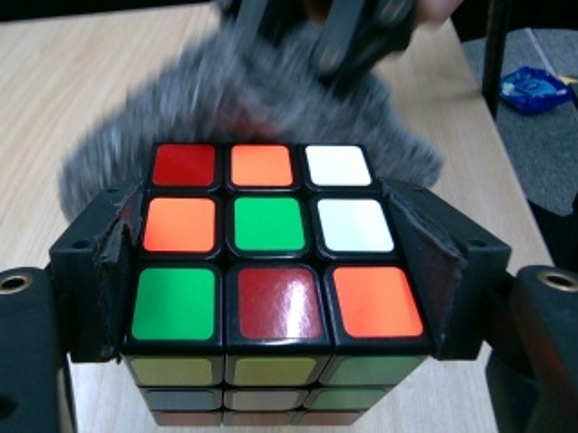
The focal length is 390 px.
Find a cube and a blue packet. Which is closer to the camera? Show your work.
Cube: at (268, 244), depth ≈ 8.9 cm
Blue packet: at (533, 89), depth ≈ 118.9 cm
Depths: 8.9 < 118.9
Answer: cube
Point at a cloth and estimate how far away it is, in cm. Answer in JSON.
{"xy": [250, 100], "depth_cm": 11.9}
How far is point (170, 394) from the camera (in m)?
0.091
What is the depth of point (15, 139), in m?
0.331
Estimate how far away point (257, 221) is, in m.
0.092
